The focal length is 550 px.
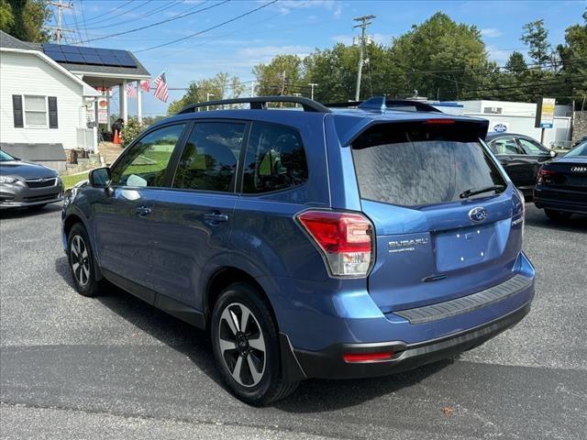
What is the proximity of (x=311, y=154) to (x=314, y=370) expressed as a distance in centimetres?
119

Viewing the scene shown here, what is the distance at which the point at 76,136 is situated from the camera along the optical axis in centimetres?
2422

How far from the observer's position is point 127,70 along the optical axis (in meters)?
29.4

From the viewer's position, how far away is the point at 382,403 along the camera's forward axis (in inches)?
136

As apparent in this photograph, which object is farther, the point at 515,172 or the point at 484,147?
the point at 515,172

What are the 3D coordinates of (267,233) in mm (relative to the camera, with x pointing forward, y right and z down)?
(3137, -150, 76)

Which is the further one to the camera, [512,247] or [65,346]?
[65,346]

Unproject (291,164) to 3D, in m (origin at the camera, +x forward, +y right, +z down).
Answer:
(3.23, -0.01, -0.33)

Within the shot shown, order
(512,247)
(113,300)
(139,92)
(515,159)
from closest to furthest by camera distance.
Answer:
1. (512,247)
2. (113,300)
3. (515,159)
4. (139,92)

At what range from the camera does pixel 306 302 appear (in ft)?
9.54

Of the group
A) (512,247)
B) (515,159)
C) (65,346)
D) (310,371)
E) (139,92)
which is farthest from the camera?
(139,92)

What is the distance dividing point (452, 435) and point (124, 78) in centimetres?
2930

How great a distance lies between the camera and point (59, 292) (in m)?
5.84

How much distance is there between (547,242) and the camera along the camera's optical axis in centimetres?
827

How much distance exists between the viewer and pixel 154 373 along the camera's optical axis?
155 inches

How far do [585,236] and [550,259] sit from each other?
2.02 meters

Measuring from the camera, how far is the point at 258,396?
334 cm

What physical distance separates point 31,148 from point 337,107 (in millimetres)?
18887

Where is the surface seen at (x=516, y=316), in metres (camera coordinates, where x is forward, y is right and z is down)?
(3.49, 1.43, 0.62)

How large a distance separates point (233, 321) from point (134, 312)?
2116 millimetres

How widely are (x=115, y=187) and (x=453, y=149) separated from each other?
2952 millimetres

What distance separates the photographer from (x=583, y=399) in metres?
3.53
